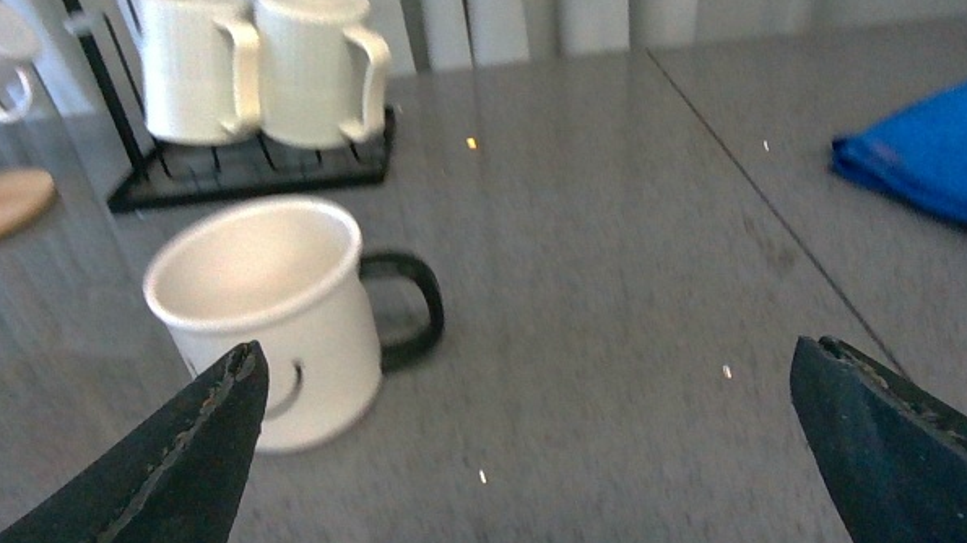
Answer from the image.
| end effector tip to the blue cloth at pixel column 919, row 156 distance (inches) | 17 |
